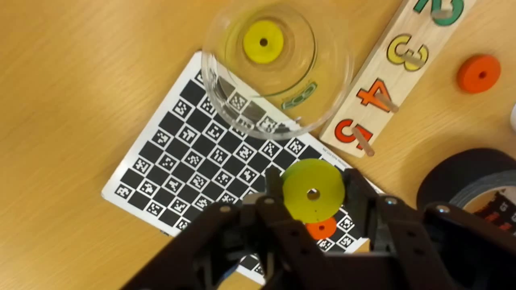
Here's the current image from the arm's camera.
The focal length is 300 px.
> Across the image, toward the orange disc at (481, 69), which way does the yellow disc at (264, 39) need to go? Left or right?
right
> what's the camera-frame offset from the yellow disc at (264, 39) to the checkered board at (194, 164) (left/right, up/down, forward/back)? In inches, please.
left by 3.0 inches, then down by 4.7 inches, then forward by 2.0 inches
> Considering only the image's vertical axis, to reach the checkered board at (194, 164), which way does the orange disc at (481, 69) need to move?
down
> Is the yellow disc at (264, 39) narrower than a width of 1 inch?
no
